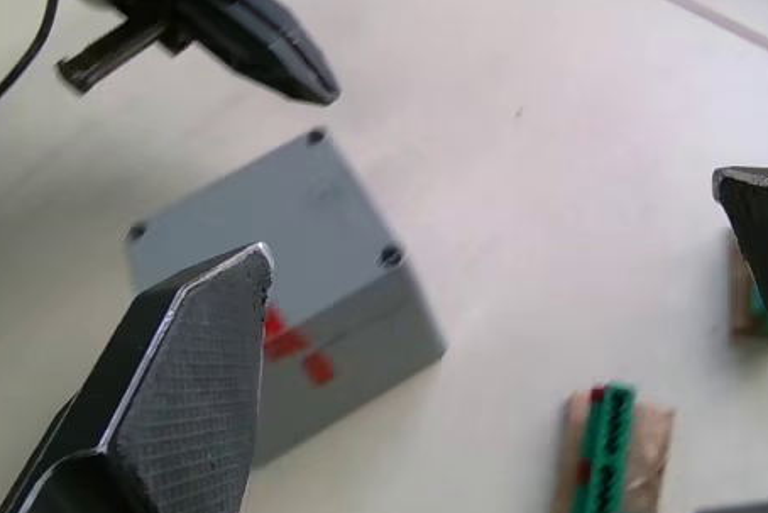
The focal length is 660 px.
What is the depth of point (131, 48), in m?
0.258
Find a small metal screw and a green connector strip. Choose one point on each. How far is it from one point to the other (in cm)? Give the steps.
Small metal screw: pixel (391, 254), depth ≈ 18.4 cm
Green connector strip: pixel (604, 452), depth ≈ 17.1 cm
Gap in the image plane ≈ 7.5 cm
Depth gap = 18.4 - 17.1 = 1.3 cm
Total distance = sqrt(gap in the image plane^2 + depth gap^2) = sqrt(7.5^2 + 1.3^2) = 7.6 cm
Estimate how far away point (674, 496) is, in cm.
17.3
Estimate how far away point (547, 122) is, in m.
0.269
